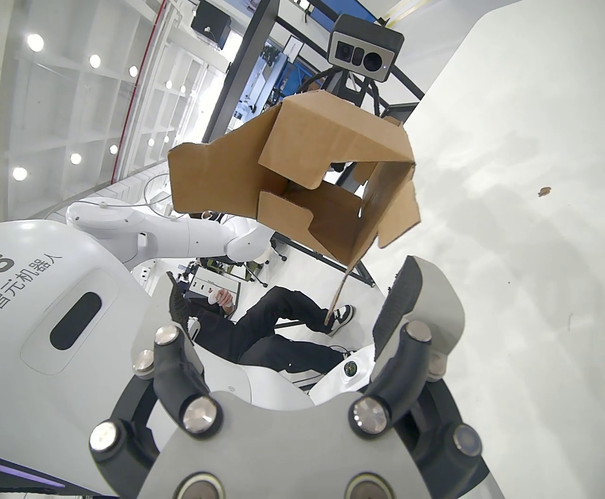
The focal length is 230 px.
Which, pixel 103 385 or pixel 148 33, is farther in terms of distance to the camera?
pixel 148 33

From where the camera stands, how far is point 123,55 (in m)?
3.52

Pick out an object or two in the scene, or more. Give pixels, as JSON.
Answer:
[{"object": "open tube", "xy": [331, 188]}]

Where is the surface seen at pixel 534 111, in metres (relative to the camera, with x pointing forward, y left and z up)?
(0.285, -0.325, 0.191)

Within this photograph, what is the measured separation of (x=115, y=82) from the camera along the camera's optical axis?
3666 mm

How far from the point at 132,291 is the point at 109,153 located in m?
5.71

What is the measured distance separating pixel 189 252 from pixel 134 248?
0.10 metres

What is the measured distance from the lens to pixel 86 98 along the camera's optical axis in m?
3.33

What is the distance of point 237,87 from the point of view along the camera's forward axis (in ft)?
2.62

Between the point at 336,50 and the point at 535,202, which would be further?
the point at 535,202

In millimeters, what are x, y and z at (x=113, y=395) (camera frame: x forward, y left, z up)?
(221, 187, -147)

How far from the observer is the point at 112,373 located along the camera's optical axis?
0.23 m

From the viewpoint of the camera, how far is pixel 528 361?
208mm

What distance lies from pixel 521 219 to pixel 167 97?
19.258 feet

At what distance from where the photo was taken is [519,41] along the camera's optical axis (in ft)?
1.09

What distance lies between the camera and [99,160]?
418.6 cm

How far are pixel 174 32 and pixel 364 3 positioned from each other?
3642 millimetres

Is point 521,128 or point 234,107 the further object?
point 234,107
